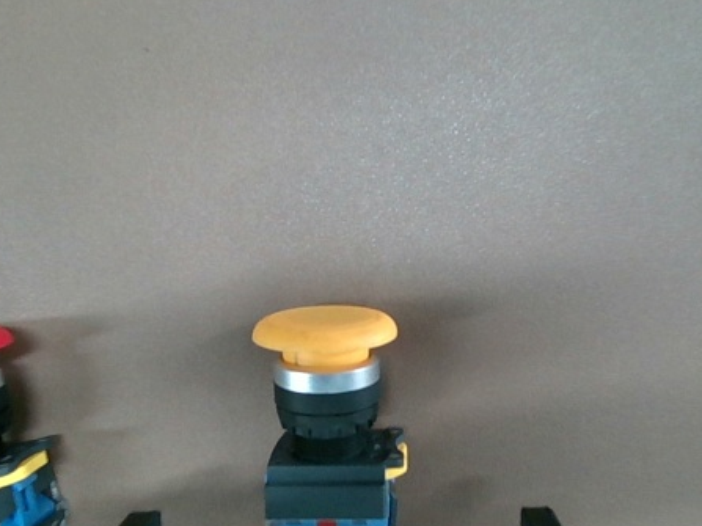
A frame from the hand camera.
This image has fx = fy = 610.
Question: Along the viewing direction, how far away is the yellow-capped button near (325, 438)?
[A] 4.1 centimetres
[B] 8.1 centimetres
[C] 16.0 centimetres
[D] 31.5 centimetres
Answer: [C]

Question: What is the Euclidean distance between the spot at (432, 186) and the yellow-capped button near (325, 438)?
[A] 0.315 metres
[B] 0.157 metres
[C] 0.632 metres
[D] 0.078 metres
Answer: [D]

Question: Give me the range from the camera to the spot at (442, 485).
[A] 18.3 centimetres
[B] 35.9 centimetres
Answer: [A]

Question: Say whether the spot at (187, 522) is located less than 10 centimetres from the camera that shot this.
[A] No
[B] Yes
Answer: [A]

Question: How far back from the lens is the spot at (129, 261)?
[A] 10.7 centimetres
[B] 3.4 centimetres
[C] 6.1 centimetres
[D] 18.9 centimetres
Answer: [D]

